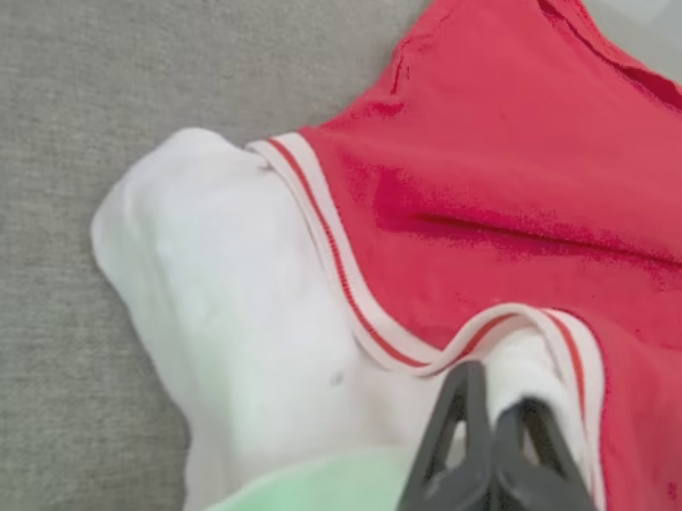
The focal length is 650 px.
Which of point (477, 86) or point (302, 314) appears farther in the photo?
point (477, 86)

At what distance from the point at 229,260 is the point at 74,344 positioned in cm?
3.7

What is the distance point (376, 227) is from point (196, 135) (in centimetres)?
5.6

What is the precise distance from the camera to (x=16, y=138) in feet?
0.560

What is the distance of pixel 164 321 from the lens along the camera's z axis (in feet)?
0.527

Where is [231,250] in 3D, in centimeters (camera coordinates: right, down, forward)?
(-2.5, -0.1, 16.6)

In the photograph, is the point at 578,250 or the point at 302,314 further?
the point at 578,250

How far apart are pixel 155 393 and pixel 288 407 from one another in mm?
30

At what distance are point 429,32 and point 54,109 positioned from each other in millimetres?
143

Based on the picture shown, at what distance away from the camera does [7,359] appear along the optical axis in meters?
0.148

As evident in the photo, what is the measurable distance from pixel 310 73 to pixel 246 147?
0.049m

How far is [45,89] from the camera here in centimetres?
18.0

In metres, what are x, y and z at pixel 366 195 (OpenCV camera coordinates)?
(0.008, -0.018, 0.202)

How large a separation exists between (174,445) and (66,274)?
0.146 ft

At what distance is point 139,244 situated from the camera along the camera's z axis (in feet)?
0.539

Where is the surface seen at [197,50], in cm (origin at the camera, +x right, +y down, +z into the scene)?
(-4.0, -6.0, 20.7)

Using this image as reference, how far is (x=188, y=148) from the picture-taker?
17.5 cm

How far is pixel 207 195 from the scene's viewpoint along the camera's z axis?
0.171 m

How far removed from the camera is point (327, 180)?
0.195 meters

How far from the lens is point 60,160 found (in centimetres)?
17.2
